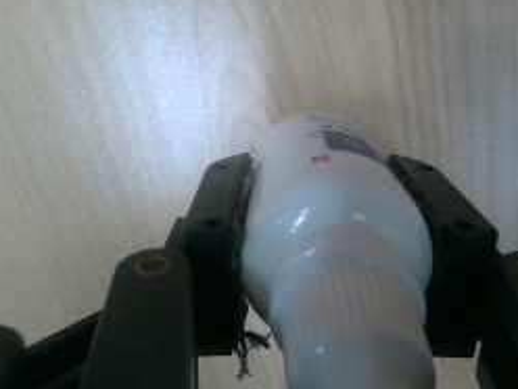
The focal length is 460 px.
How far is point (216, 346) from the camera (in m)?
0.08
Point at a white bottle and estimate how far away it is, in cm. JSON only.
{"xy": [337, 247], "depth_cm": 6.7}
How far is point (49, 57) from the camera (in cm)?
13.1
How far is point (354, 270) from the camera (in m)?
0.06
